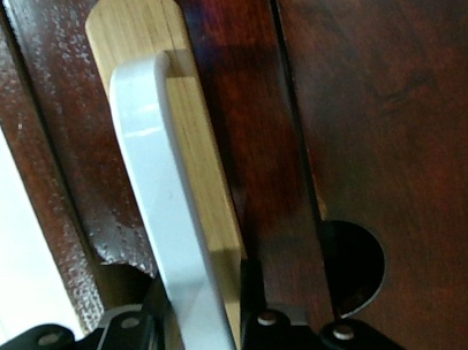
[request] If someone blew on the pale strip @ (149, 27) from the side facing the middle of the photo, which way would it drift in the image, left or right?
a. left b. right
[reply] a. left
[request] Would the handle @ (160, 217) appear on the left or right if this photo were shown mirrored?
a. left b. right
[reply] b. right
